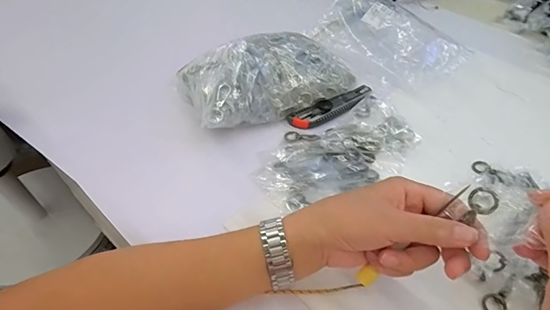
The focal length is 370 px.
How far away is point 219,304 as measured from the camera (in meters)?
0.336

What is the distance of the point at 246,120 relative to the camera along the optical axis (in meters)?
0.519

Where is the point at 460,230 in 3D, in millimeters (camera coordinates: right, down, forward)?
(151, 61, 298)

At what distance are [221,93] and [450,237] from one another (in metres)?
0.325

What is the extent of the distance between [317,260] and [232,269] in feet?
0.250

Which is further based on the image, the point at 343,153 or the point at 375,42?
the point at 375,42

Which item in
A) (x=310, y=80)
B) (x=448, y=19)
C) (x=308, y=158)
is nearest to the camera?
(x=308, y=158)

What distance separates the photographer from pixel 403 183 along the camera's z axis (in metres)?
0.335

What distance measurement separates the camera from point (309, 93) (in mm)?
541

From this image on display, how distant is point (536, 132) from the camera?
54.3 cm

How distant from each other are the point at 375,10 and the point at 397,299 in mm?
516

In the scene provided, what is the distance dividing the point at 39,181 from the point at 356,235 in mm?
788

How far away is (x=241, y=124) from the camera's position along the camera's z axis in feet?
1.705

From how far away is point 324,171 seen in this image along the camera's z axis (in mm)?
463

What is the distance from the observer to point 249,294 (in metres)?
0.345

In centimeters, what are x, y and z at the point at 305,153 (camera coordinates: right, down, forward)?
(4.0, -0.2, 48.7)

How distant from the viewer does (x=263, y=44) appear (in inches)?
21.43

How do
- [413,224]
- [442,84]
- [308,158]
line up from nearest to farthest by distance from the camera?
[413,224] → [308,158] → [442,84]

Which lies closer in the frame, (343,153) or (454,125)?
(343,153)

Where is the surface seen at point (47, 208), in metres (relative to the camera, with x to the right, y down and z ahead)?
(-0.478, 0.112, 0.772)

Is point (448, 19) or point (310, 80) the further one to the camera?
point (448, 19)

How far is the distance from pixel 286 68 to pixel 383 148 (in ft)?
0.587

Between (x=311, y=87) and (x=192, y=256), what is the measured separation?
1.039 ft
